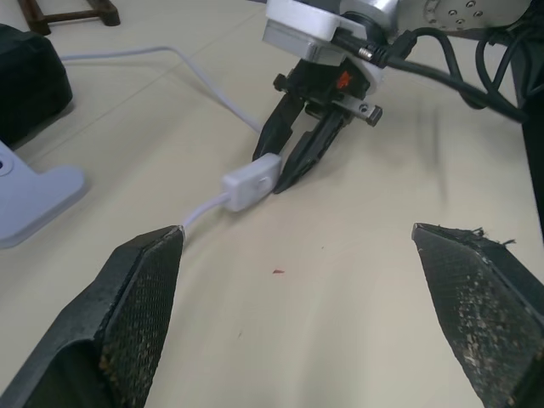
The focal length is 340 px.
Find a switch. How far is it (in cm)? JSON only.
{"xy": [251, 181], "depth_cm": 23.3}
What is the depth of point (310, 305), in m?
0.207
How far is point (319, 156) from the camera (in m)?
0.262
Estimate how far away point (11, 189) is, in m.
0.241
